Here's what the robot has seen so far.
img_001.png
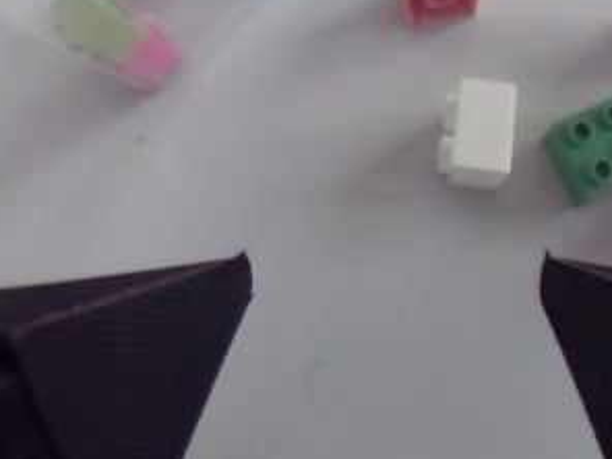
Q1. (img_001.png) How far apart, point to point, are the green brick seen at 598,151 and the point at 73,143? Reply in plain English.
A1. Measured point to point, the green brick seen at 598,151 and the point at 73,143 are 0.245 metres apart.

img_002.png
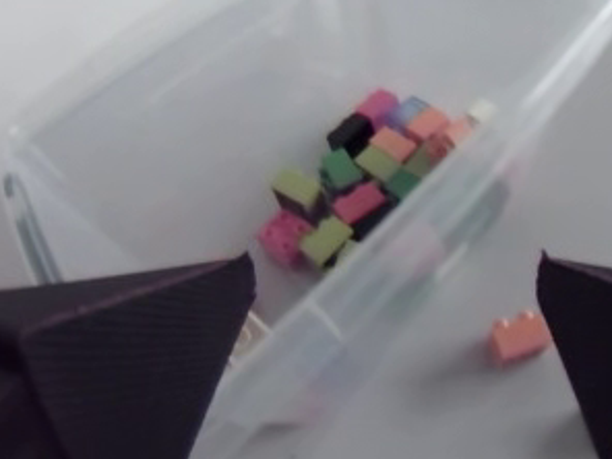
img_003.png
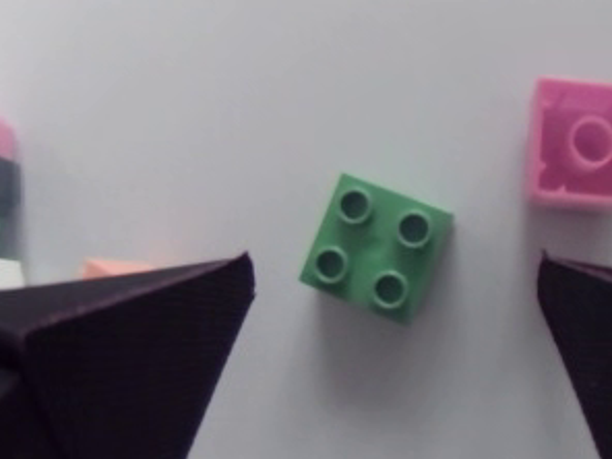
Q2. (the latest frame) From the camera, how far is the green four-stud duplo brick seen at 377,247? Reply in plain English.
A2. The estimated depth of the green four-stud duplo brick seen at 377,247 from the camera is 0.117 metres.

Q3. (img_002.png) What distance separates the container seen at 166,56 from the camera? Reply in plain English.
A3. The photo places the container seen at 166,56 at a depth of 0.231 metres.

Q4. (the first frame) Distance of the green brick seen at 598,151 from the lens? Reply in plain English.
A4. The depth of the green brick seen at 598,151 is 0.142 metres.

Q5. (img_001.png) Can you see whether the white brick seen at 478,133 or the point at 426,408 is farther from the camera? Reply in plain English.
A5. Between the white brick seen at 478,133 and the point at 426,408, the object deeper in the scene is the point at 426,408.

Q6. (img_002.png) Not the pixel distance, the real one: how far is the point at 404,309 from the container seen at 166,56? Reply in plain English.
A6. As the crow flies, the point at 404,309 to the container seen at 166,56 is 0.210 metres.

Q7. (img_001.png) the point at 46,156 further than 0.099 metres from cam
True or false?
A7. True

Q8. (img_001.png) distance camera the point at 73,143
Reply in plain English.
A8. The depth of the point at 73,143 is 0.226 metres.

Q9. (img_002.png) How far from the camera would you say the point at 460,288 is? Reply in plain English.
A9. The point at 460,288 appears at a camera distance of 0.298 metres.

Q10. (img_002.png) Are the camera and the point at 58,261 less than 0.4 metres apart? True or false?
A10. True

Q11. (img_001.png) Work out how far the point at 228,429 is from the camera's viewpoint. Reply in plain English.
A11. The distance from the camera to the point at 228,429 is 0.188 metres.

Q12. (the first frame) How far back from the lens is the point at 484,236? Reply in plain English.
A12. From the lens, the point at 484,236 is about 0.168 metres away.

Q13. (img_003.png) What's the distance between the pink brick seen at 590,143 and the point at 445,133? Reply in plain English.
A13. Measured point to point, the pink brick seen at 590,143 and the point at 445,133 are 0.044 metres apart.

